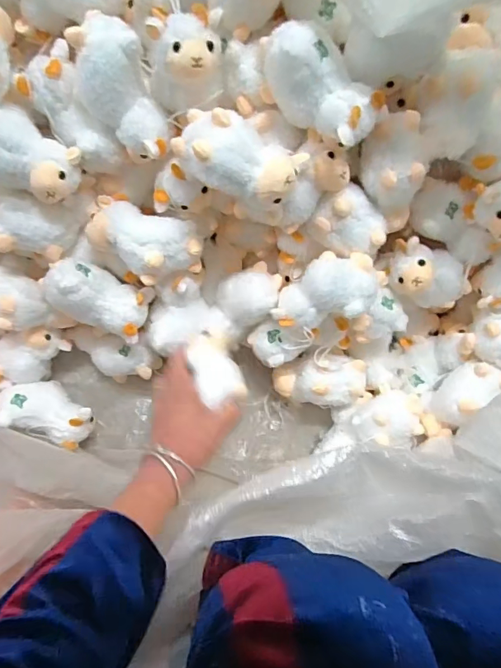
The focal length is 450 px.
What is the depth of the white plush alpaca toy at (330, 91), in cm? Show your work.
Endpoints: (271, 31), (361, 141)
True size ≈ 12.9 cm
Size in pixels = √((361 − 271)² + (141 − 31)²) = 142 px
Depth = focal length × true size ÷ size in pixels = 450 × 12.9 ÷ 142 = 40.9 cm
